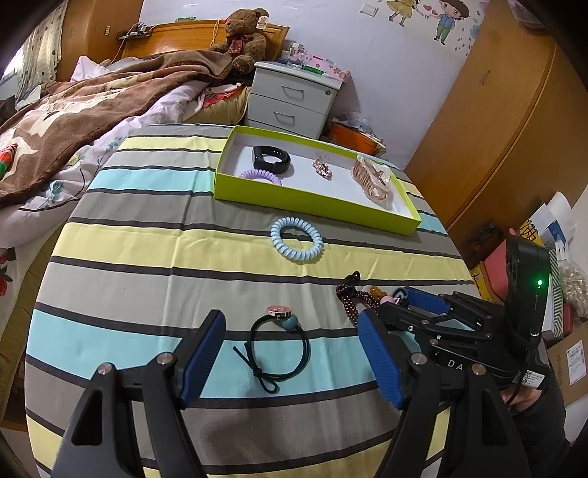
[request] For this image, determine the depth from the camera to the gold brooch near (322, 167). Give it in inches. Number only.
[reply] 13.2
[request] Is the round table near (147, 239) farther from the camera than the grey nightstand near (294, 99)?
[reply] No
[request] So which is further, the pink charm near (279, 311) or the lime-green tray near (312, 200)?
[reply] lime-green tray
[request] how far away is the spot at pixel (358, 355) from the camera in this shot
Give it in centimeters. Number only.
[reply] 17.2
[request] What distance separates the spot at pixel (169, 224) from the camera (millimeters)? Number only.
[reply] 197
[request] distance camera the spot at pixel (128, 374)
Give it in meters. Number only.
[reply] 0.064
